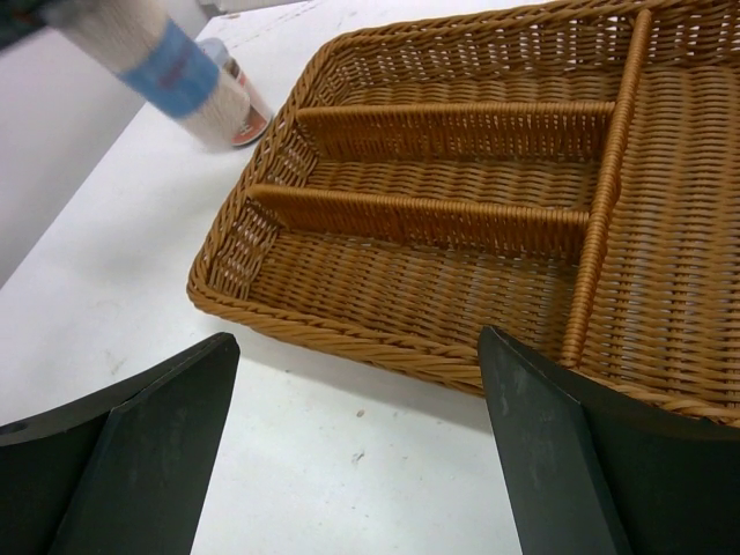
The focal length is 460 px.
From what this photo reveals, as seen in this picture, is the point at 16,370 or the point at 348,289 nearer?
the point at 348,289

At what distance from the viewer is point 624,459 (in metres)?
0.062

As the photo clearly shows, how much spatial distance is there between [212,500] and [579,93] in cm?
40.7

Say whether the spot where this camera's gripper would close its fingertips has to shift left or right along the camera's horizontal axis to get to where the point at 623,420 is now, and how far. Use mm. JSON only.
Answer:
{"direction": "right", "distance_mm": 45}

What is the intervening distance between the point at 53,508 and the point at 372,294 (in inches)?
10.80

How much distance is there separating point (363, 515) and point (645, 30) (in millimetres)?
351

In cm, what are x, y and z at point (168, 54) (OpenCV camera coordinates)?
(-14.2, -15.8, 31.3)

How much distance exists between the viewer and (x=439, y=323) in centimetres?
30.4

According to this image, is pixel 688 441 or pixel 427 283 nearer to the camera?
pixel 688 441

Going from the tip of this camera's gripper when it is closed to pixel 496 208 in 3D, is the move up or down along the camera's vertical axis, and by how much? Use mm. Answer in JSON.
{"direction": "up", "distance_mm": 62}

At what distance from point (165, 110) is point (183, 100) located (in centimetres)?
1.9

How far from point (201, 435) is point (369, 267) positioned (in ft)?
0.781

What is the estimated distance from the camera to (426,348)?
24.3cm

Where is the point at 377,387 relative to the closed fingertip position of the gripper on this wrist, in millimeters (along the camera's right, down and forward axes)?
(9, 52, 156)

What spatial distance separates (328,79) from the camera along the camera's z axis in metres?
0.430

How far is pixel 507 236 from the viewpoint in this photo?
287mm

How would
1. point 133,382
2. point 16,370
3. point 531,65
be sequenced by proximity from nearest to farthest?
point 133,382 → point 531,65 → point 16,370

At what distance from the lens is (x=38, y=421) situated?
79 mm

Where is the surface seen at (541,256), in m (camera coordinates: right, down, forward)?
(0.109, -0.016, 0.293)

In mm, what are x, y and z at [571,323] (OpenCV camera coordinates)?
(95, 20, 216)

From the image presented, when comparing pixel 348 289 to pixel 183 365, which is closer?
pixel 183 365

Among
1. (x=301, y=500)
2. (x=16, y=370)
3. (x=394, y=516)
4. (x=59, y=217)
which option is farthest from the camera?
(x=59, y=217)

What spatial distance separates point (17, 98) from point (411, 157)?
0.557 meters

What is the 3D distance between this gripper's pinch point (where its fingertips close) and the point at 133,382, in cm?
6.9

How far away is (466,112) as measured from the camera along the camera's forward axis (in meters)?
0.319

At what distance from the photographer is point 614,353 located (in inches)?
9.91

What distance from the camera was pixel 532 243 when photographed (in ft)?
0.927
